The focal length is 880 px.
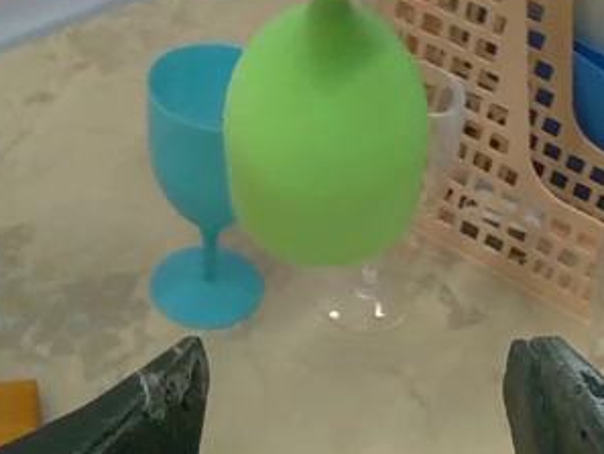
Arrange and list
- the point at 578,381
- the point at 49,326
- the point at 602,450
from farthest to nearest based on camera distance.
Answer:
the point at 49,326, the point at 578,381, the point at 602,450

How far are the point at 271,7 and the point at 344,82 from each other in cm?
62.7

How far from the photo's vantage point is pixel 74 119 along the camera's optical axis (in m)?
0.72

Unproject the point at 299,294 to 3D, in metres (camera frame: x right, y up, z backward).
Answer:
(0.001, -0.046, -0.612)

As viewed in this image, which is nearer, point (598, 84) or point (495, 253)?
point (598, 84)

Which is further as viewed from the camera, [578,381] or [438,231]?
[438,231]

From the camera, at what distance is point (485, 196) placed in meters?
0.62

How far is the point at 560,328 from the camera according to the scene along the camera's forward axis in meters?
0.61

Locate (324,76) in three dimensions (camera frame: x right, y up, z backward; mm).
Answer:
(8, 50, -291)

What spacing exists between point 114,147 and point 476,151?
0.935 feet

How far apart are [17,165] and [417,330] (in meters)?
0.32

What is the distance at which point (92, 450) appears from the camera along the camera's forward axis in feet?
0.33

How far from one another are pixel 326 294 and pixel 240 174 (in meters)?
0.30

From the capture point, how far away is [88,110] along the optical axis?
733 millimetres

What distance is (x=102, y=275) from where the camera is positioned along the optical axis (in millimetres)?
605

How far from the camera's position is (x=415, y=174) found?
13.06 inches

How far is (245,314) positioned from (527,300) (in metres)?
0.21

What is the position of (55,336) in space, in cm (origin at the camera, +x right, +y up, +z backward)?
(-14.9, -6.7, -56.5)

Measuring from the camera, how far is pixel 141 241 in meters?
0.63

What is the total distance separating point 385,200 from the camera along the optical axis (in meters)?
0.32

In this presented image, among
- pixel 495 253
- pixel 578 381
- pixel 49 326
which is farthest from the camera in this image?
pixel 495 253

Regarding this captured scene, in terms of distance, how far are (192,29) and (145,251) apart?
298mm
